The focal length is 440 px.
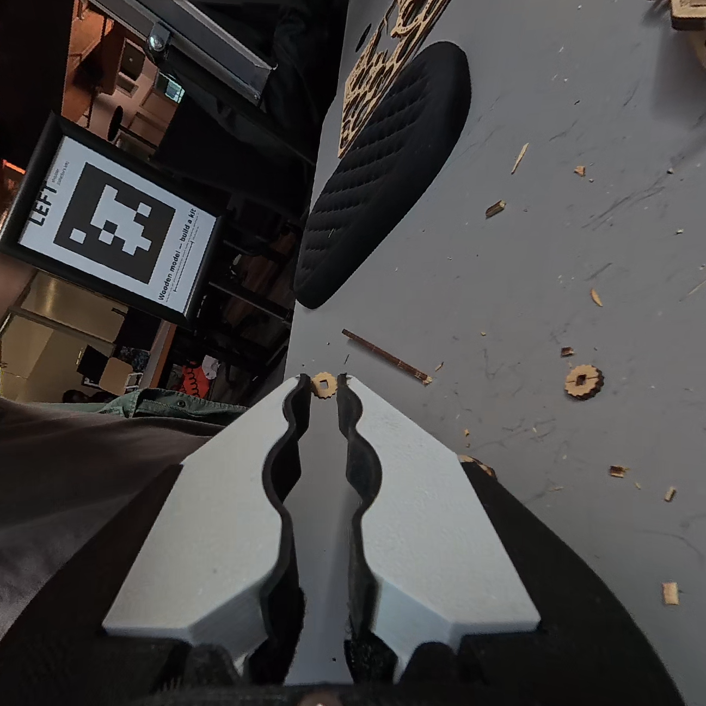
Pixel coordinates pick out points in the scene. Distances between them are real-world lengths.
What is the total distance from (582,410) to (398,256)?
0.163m

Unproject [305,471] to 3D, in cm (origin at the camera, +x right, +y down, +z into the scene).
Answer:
(-3.0, 7.3, 25.4)

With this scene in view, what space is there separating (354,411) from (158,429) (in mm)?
300

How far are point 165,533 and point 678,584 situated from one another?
102mm

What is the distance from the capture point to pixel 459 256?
0.211 m

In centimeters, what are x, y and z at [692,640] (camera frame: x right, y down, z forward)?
(6.5, 5.6, 8.1)

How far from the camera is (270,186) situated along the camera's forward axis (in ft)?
4.324

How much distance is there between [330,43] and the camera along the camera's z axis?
892mm

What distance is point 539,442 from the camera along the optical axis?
130 millimetres

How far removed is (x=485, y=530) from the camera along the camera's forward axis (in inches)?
3.02

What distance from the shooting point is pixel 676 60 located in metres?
0.155

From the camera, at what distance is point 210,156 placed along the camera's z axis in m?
1.316

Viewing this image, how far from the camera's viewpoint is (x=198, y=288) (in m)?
0.824

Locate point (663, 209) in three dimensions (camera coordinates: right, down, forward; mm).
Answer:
(84, -37, 133)

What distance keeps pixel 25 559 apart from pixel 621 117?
367 mm

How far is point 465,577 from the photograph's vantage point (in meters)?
0.067
